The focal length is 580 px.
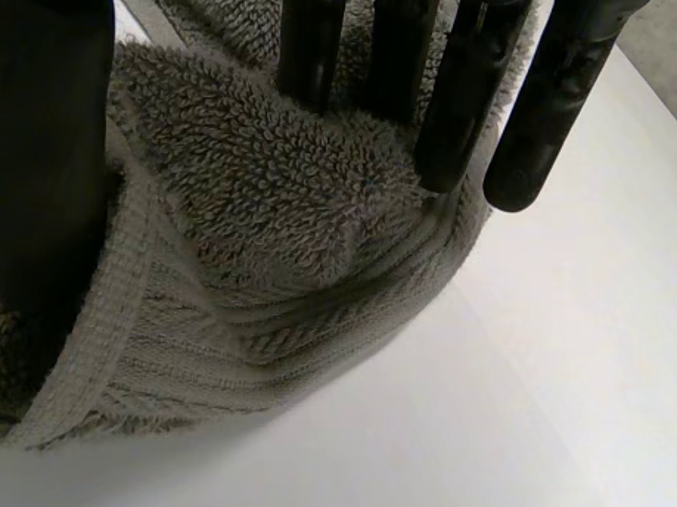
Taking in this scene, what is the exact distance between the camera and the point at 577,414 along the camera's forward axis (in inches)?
14.34

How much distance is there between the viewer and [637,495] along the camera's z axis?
362mm

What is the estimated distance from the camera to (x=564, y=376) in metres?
0.372

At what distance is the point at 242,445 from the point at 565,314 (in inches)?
9.66

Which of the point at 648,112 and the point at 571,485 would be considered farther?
the point at 648,112

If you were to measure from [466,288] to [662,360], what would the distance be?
178 millimetres

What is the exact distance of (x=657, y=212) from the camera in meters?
0.511

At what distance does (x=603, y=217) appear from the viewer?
0.467 m

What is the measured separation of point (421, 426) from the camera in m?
0.304

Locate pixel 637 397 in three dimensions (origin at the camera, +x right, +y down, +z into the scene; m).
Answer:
(0.201, 0.097, 0.397)

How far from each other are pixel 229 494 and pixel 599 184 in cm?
38.6

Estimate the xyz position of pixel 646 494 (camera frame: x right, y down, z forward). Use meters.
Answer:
(0.191, 0.150, 0.366)

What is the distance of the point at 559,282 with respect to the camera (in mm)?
408

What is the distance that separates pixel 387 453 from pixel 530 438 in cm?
10.0

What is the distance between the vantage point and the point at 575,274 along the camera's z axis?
0.419 m

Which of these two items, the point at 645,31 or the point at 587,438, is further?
the point at 645,31

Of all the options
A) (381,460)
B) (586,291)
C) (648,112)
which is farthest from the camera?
(648,112)

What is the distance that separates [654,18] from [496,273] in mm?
422

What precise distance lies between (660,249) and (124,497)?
1.466 ft

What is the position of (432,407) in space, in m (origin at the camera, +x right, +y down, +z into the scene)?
(0.050, 0.082, 0.313)

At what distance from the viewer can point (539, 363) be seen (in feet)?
1.203

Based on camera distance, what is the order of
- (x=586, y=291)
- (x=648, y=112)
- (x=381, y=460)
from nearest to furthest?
1. (x=381, y=460)
2. (x=586, y=291)
3. (x=648, y=112)
